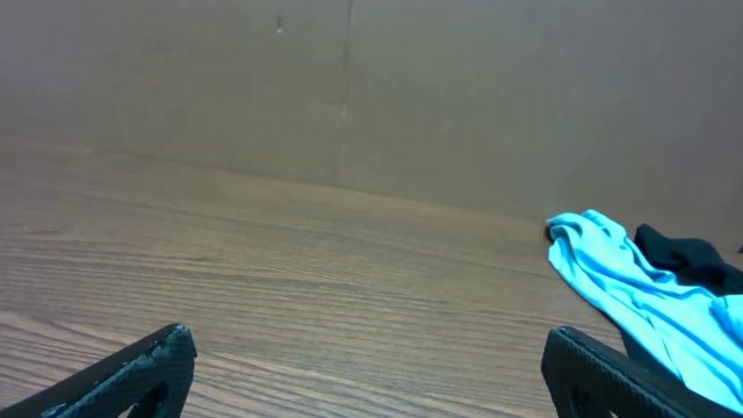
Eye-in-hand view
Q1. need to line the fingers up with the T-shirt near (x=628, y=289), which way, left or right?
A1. right

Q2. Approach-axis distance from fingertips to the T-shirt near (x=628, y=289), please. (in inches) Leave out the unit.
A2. 10.9

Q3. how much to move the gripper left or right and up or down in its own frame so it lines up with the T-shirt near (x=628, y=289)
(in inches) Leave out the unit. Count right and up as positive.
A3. 11.6, -7.5

